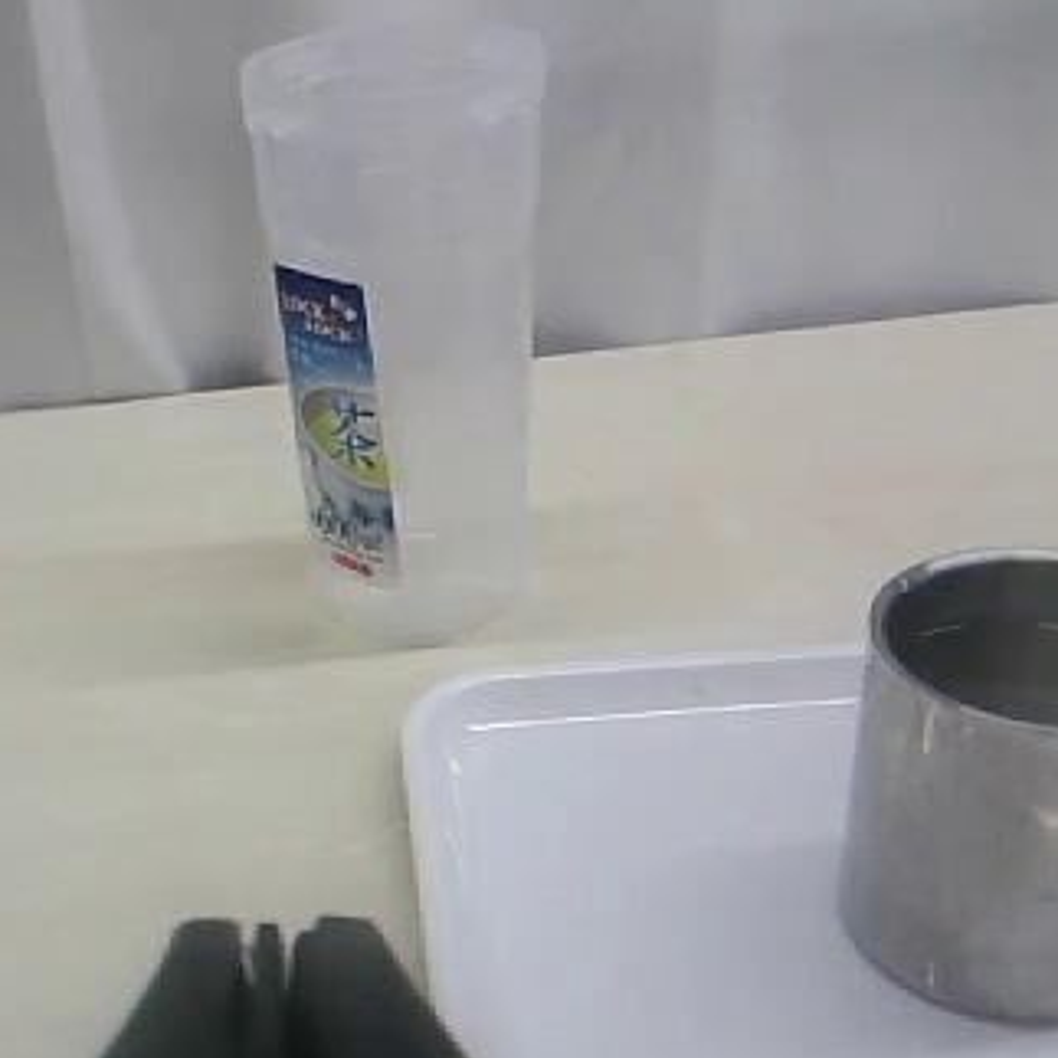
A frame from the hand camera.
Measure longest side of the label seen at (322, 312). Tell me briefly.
About 0.094 m, I think.

